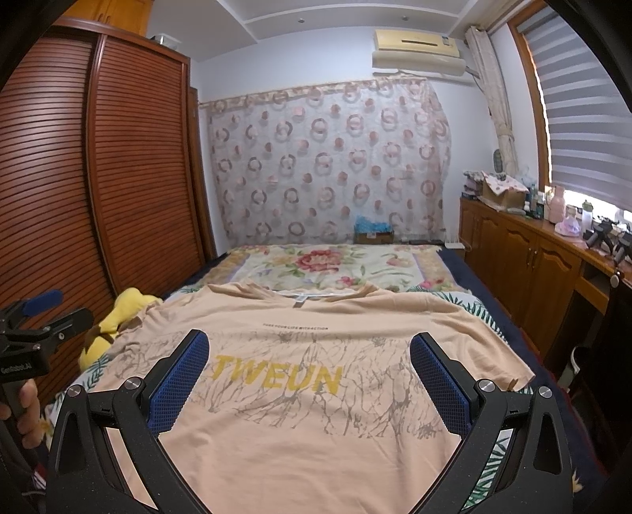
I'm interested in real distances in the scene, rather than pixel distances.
Say how far the spot at pixel x=344, y=89 is from the spot at pixel x=456, y=293.
=> 7 ft
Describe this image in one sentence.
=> A bedroom seen from a gripper camera, with a printed garment laid out on a bed between the two jaws, louvered doors on the left and wooden cabinets on the right.
From the peach T-shirt at x=300, y=427, how far is the yellow plush toy at x=115, y=320?
=> 2 ft
What's the z-distance of the spot at pixel x=155, y=124 from the camera?
=> 3 ft
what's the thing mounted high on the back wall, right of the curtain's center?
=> It's an air conditioner unit.
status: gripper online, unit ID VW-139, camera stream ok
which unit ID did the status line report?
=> VW-139
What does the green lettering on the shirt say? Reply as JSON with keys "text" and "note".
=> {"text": "TWEUN", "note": "the lettering is yellow, not green"}
Looking at this photo, what's the depth of the spot at pixel x=361, y=181?
=> 7 ft
